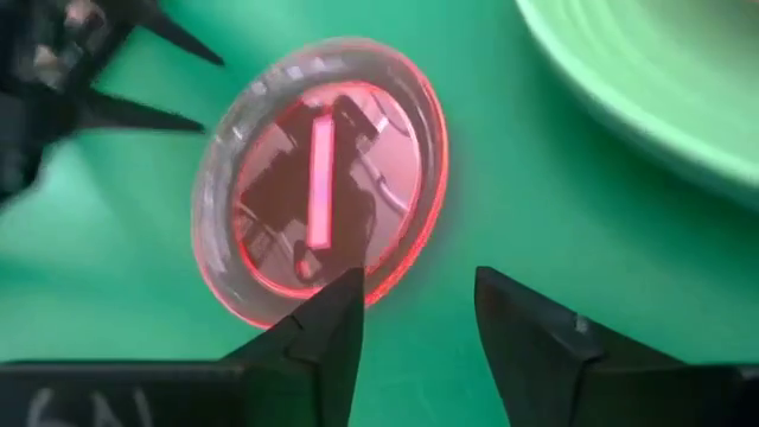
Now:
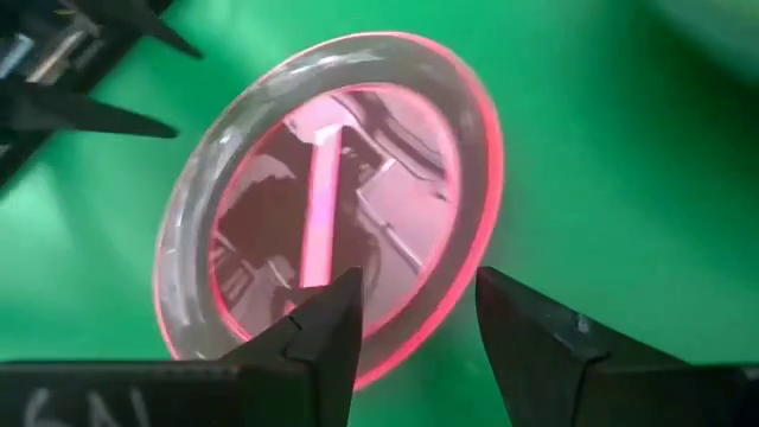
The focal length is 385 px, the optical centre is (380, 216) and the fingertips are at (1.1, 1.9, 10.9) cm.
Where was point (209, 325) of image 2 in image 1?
[246, 277]
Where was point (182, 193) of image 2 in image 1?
[205, 177]
